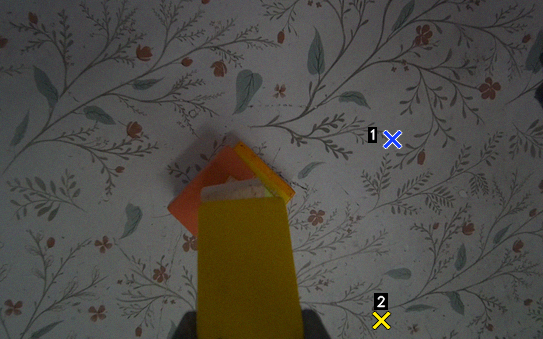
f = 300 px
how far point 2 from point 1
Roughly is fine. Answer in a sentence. The distance from point 2 to point 1 is 6 in.
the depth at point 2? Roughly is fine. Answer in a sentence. The distance from the camera to point 2 is 11 in.
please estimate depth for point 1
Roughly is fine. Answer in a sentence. Measured from the camera, point 1 is 10 in away.
